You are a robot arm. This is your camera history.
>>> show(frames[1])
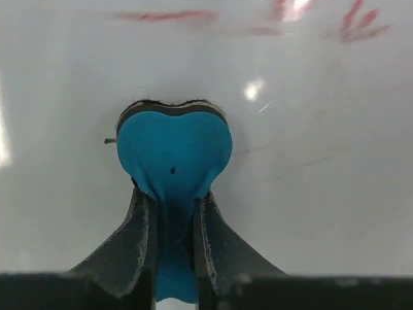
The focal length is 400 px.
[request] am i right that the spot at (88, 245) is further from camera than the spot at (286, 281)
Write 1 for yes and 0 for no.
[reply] 1
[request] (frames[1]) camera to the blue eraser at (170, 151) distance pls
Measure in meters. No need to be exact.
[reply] 0.13
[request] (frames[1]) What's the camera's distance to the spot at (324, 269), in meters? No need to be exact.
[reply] 0.17
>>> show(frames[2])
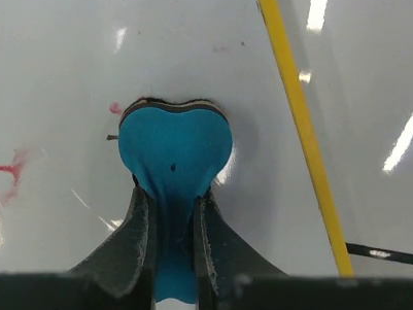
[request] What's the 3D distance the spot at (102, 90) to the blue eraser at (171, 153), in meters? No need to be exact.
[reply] 0.04
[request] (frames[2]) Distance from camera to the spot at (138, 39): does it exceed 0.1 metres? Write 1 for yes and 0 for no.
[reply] 1
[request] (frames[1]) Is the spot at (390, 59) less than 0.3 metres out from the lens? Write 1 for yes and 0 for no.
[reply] 1
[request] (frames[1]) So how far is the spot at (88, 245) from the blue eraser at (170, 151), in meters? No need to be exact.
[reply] 0.06
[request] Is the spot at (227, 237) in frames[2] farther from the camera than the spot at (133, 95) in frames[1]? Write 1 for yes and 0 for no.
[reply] 0
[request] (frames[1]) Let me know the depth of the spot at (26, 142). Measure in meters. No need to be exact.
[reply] 0.14
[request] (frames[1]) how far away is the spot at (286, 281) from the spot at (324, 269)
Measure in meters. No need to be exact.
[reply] 0.15
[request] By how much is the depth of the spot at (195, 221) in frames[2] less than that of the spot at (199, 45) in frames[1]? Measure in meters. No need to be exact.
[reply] 0.02
